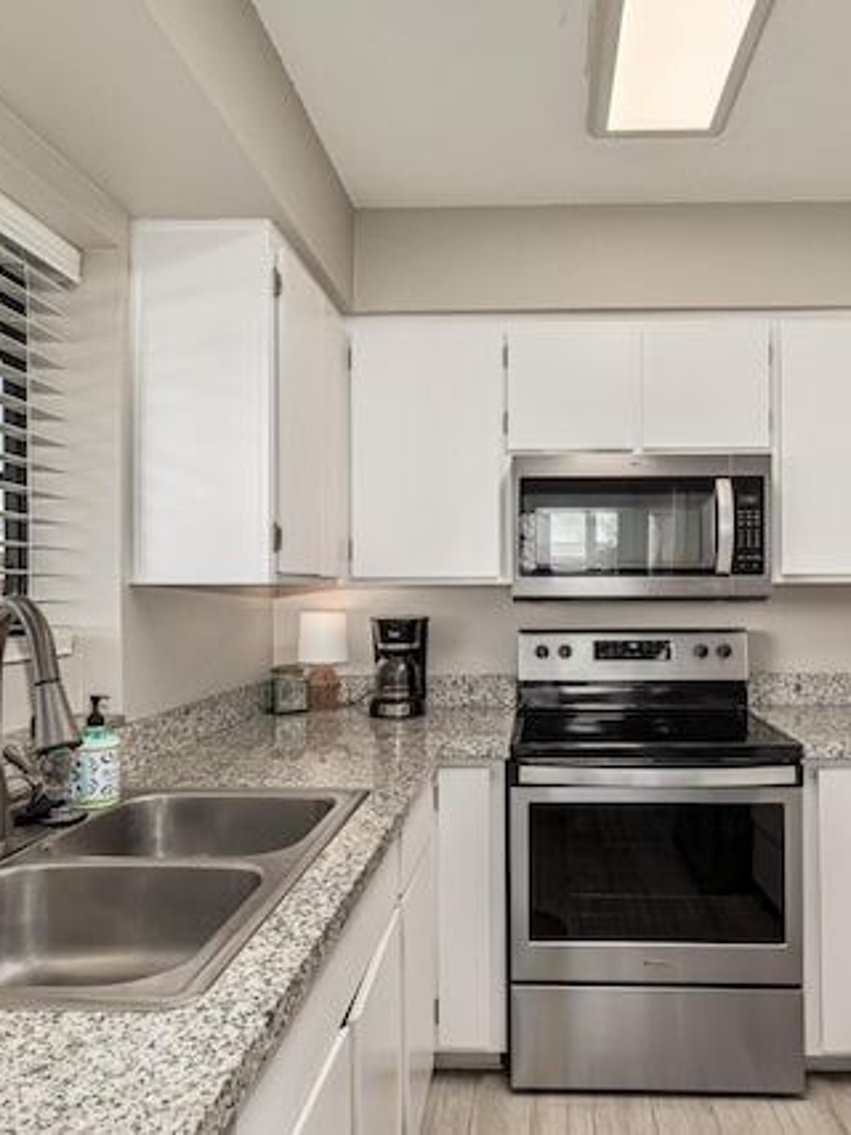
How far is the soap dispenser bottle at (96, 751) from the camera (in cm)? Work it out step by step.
Edge pixels: (99, 693), (95, 809)
Real size ≈ 21.1 cm
Apparent size = √((99 - 95)² + (809 - 693)²) = 116 px
Focal length ≈ 850 px
Distance = focal length · real size / apparent size = 850 · 21.1 / 116 = 154.6 cm
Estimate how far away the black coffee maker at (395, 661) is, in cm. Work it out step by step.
Edge pixels: (399, 616), (398, 718)
Real size ≈ 31.6 cm
Apparent size = √((399 - 398)² + (718 - 616)²) = 102 px
Distance = focal length · real size / apparent size = 850 · 31.6 / 102 = 263.3 cm
